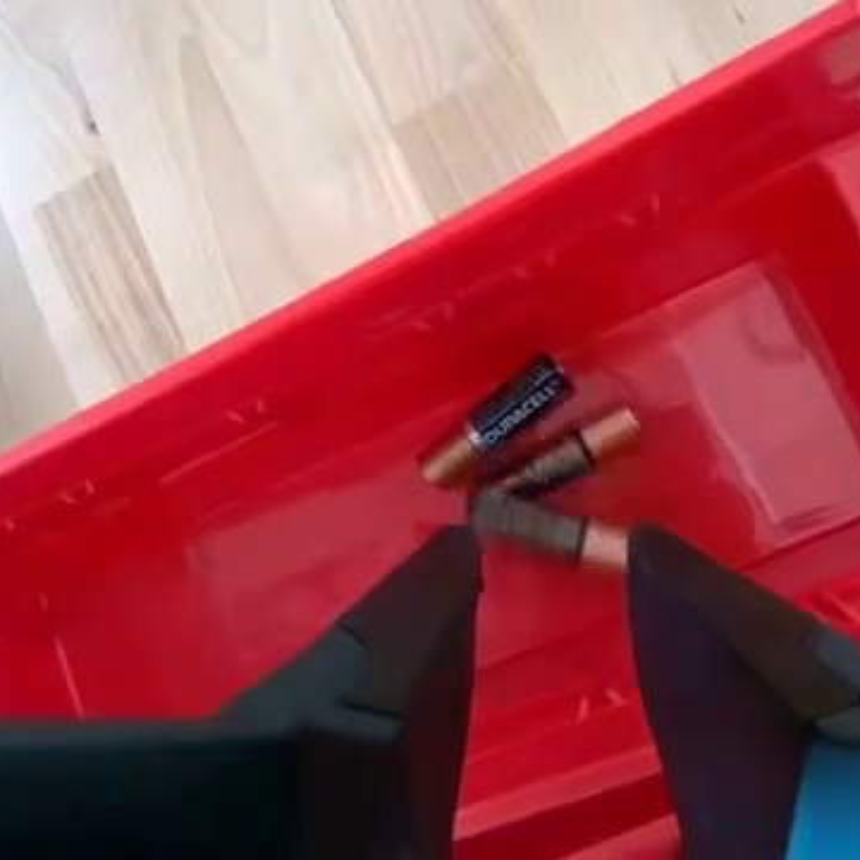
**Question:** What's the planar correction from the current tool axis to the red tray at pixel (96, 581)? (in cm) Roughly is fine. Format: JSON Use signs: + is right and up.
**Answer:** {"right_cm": -14, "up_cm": -8}

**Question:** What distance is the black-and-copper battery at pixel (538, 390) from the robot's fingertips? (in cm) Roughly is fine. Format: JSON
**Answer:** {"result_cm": 11}

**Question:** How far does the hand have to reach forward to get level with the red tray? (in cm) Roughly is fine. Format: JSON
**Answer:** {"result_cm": 13}

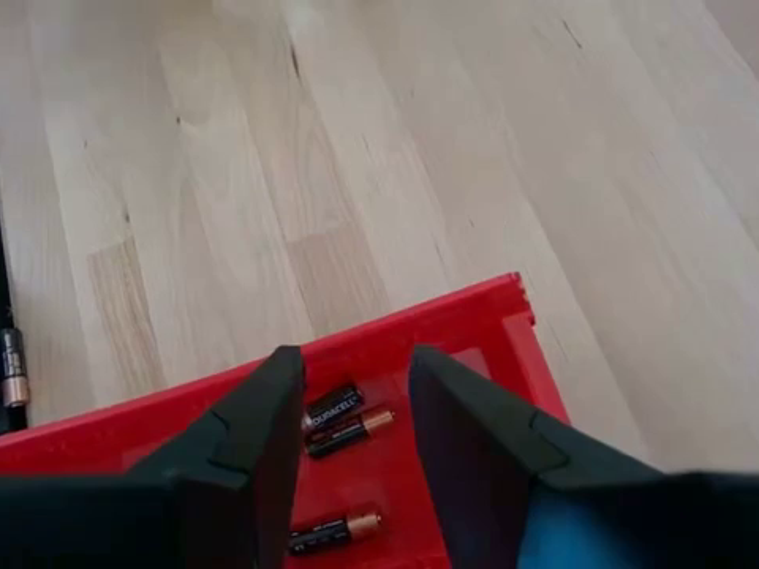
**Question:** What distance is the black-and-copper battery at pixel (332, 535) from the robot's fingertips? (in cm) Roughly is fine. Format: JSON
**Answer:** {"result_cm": 19}

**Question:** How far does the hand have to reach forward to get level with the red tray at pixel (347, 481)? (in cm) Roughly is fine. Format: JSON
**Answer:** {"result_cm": 12}

